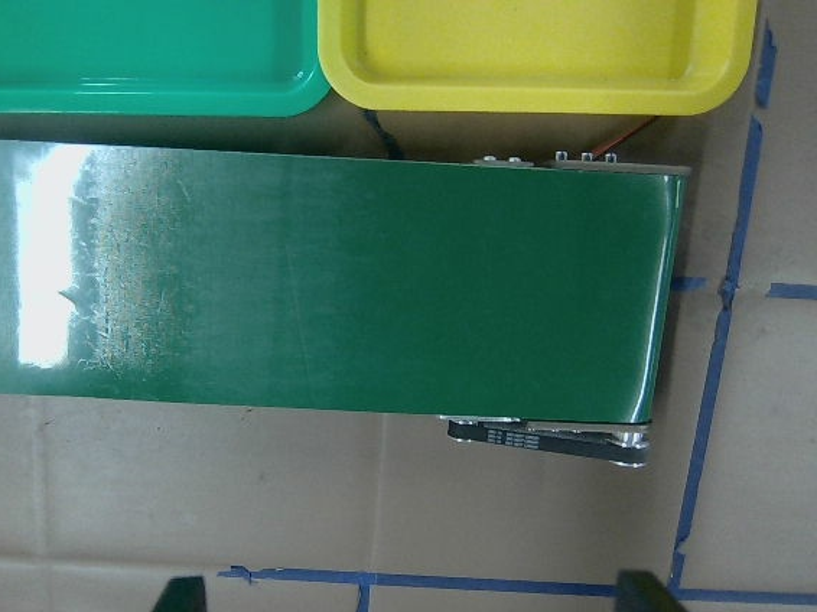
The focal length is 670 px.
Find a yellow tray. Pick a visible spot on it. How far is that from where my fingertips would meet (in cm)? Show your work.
Where the fingertips would meet: at (408, 592), depth ≈ 16.0 cm
Yellow tray: at (536, 57), depth ≈ 42.7 cm
Ahead = object depth - fingertip depth = 42.7 - 16.0 = 26.7 cm
Right of the fingertips ≈ 10.0 cm
Down from the fingertips ≈ -24.3 cm
Straight-line distance = sqrt(ahead^2 + right^2 + down^2) = sqrt(26.7^2 + 10.0^2 + (-24.3)^2) = 37.5 cm
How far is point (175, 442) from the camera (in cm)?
48.5
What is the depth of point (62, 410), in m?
0.478
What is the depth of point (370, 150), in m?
0.441
